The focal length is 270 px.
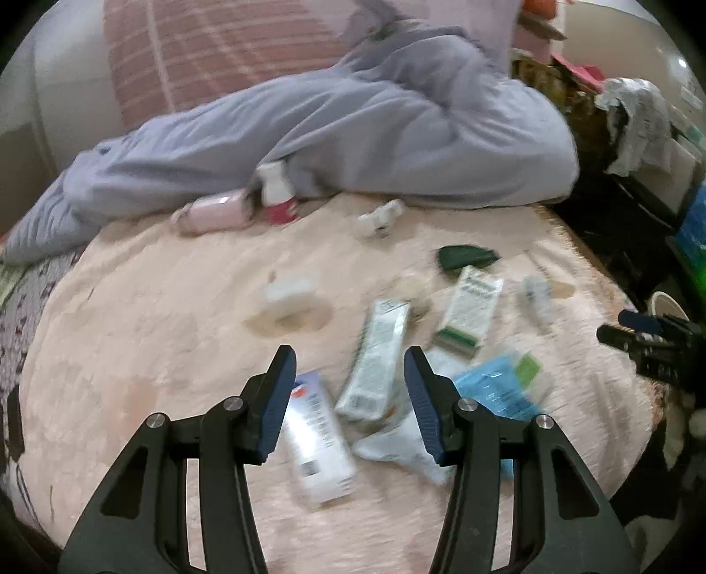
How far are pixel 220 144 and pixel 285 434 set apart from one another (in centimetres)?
43.3

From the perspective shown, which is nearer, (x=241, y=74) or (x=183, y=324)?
(x=183, y=324)

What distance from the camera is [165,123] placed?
432 mm

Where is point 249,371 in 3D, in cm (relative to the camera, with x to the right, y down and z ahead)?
(-10.7, 8.9, 26.7)

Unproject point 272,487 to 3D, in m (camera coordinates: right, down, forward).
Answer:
(-0.066, 0.174, 0.182)

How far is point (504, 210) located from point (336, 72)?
1.402 ft

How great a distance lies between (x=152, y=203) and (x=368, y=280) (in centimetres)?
45.6

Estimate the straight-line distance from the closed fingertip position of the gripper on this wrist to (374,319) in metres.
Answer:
0.12

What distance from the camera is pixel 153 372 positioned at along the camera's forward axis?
255mm

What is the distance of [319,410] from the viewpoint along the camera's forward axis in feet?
0.73

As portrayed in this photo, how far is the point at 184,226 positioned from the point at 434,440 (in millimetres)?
490

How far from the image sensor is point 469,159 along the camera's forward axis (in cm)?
31.6

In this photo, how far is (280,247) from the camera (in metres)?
0.38

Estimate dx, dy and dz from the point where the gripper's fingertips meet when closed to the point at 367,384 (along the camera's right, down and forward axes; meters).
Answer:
(0.015, 0.044, 0.079)

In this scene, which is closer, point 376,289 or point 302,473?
point 302,473

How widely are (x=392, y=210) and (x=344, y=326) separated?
187 millimetres

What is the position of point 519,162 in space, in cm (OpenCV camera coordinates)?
(24.4, -18.0, 30.5)

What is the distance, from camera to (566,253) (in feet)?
1.07

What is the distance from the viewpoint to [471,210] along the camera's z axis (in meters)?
0.40

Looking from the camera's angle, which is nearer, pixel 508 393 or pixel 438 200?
pixel 508 393

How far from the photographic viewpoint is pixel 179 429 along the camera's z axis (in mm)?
65

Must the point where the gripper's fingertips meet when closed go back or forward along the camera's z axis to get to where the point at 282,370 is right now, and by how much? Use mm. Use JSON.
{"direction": "back", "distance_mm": 32}

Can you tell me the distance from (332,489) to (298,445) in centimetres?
4.8

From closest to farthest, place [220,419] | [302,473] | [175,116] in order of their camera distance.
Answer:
[220,419]
[302,473]
[175,116]

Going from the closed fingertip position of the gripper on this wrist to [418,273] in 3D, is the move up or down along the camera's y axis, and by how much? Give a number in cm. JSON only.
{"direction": "up", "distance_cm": 5.3}

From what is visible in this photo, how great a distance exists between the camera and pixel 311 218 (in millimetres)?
405

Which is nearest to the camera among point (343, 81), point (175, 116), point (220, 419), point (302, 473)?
point (220, 419)
